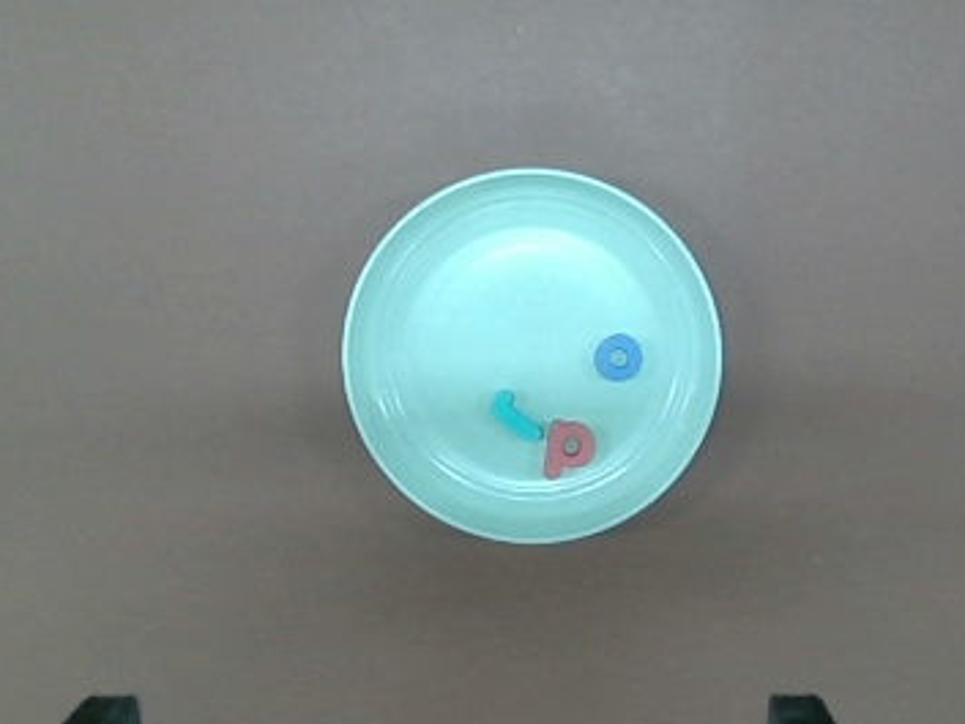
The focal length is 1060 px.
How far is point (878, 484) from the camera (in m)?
0.580
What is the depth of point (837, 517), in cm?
58.3
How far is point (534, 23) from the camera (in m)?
0.561
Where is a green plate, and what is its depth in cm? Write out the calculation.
Position in the image: (531, 345)
Endpoints: (343, 356), (720, 356)
Apparent size = 720 - 343 = 377 px
Actual size ~ 19.8 cm
Distance = focal length * actual size / apparent size = 1060 * 19.8 / 377 = 55.7 cm
